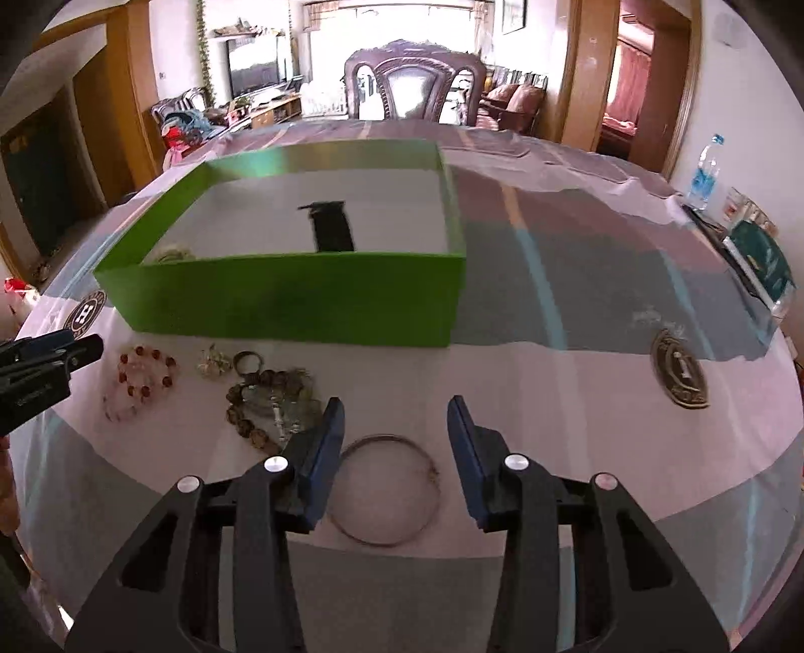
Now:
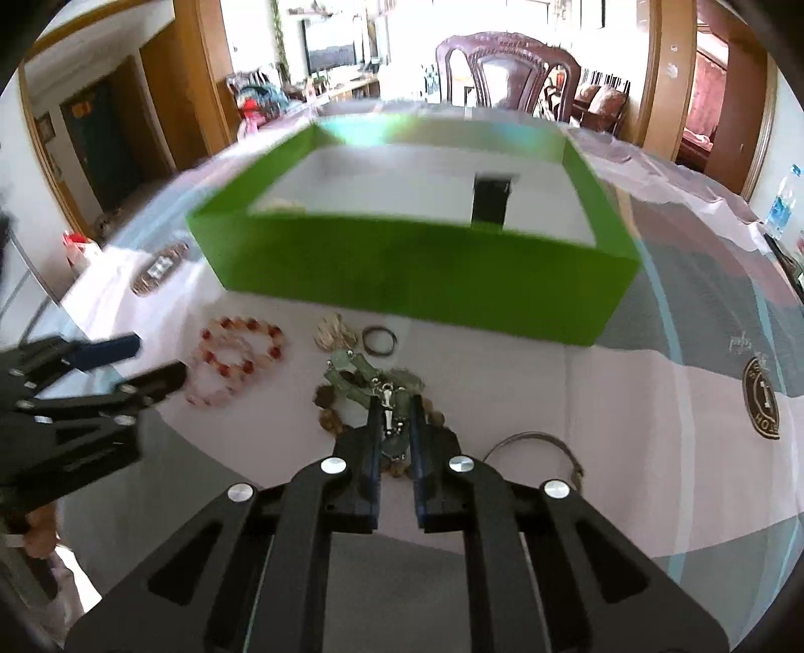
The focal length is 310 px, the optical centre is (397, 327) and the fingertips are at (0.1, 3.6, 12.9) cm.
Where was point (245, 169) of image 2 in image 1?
[141, 217]
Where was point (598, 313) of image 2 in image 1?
[441, 314]
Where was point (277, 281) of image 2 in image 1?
[171, 320]
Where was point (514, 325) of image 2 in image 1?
[365, 336]
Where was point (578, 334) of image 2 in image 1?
[426, 338]
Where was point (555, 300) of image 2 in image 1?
[394, 308]
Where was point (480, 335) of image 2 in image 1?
[337, 350]
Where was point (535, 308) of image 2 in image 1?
[378, 318]
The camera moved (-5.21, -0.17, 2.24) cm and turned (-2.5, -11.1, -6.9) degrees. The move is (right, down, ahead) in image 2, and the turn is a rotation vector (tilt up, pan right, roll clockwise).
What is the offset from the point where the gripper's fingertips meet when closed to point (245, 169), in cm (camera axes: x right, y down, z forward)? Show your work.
In image 1: (141, 217)
Lens distortion: too large to triangulate
Depth: about 21.3 cm
Right of the camera: about -12.7 cm
Down from the camera: about -13.3 cm
Offset = (right, down, depth) - fingertips = (-12.7, -13.3, 21.3) - (0.1, 3.6, 12.9) = (-12.8, -16.9, 8.4) cm
Is that point where the fingertips would close? no
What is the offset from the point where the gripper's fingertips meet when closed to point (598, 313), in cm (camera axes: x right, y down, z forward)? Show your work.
In image 1: (441, 314)
Lens distortion: too large to triangulate
Depth: about 14.4 cm
Right of the camera: about 11.0 cm
Down from the camera: about -0.8 cm
Offset = (right, down, depth) - fingertips = (11.0, -0.8, 14.4) - (0.1, 3.6, 12.9) = (10.9, -4.4, 1.5) cm
Is that point where the fingertips would close? no
